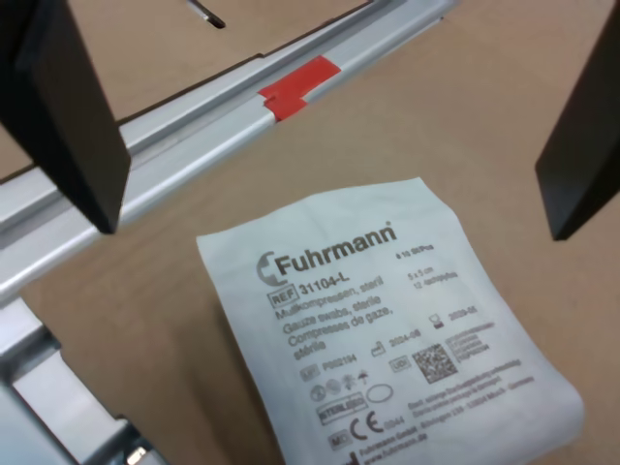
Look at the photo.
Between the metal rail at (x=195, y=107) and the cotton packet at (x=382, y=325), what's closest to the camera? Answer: The cotton packet
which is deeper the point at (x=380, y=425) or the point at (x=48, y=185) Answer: The point at (x=48, y=185)
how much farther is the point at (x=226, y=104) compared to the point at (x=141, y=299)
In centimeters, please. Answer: 5.9 cm
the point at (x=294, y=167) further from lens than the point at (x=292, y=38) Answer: No
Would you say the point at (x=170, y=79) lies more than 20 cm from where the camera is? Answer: Yes
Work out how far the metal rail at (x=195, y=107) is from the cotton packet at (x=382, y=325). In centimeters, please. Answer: 12.6 cm
